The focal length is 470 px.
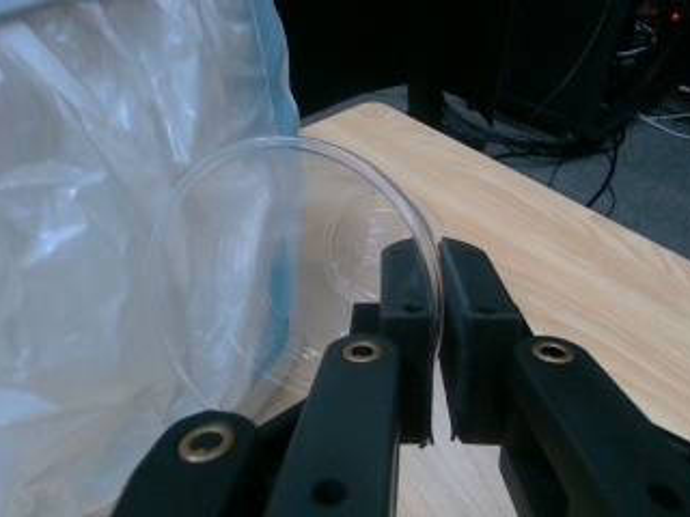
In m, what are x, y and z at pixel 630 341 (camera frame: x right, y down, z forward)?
(0.197, 0.057, 0.307)

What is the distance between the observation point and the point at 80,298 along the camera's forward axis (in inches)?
5.32

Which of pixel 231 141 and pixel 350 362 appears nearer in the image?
pixel 350 362

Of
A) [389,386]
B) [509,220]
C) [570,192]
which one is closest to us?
[389,386]

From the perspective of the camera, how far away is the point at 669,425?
0.26 meters

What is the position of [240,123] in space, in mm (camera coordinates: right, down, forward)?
(-37, -48, 171)

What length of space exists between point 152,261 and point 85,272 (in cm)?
2.0

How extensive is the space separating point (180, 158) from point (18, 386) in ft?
0.26

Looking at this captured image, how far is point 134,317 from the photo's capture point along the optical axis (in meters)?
0.15

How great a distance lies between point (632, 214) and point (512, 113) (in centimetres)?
48.9

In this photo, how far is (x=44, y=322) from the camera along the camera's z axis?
0.425 ft

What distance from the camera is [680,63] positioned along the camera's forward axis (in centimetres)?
156.2

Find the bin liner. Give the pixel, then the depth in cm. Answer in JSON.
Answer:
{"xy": [65, 268], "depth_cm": 13.1}

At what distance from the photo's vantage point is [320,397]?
0.205ft

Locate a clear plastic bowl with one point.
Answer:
(283,268)

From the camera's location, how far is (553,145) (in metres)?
1.47

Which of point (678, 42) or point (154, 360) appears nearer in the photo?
point (154, 360)

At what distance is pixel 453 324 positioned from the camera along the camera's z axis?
83 mm

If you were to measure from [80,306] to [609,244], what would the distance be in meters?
0.38
